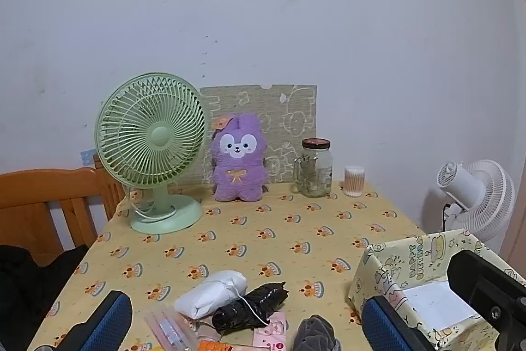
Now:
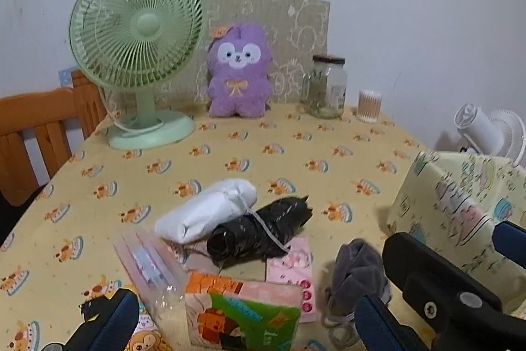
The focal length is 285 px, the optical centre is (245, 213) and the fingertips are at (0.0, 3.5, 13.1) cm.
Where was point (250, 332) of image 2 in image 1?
out of view
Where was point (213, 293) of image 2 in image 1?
out of view
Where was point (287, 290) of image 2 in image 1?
out of view
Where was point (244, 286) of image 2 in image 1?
[233, 349]
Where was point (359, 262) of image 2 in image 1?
[311, 332]
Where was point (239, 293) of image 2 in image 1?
out of view
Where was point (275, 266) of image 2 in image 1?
[259, 333]
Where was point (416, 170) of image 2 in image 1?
[364, 260]
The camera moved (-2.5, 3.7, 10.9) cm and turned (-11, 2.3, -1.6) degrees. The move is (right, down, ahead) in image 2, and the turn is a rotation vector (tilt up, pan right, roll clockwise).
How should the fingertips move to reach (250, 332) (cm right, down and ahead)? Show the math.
In image 1: out of view, so can't triangulate
Depth ≈ 16.9 cm
Right of the camera ≈ 0.3 cm
Down from the camera ≈ 7.5 cm
Offset = (right, down, depth) - fingertips = (0.3, 7.5, 16.9) - (0.0, 3.5, 13.1) = (0.3, 4.0, 3.8) cm
Between the fingers? no
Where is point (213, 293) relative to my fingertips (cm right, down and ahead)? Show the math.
In image 1: out of view, so can't triangulate
Depth ≈ 16.1 cm
Right of the camera ≈ -1.8 cm
Down from the camera ≈ 4.7 cm
Offset = (right, down, depth) - fingertips = (-1.8, 4.7, 16.1) - (0.0, 3.5, 13.1) = (-1.8, 1.2, 3.0) cm
Between the fingers? no
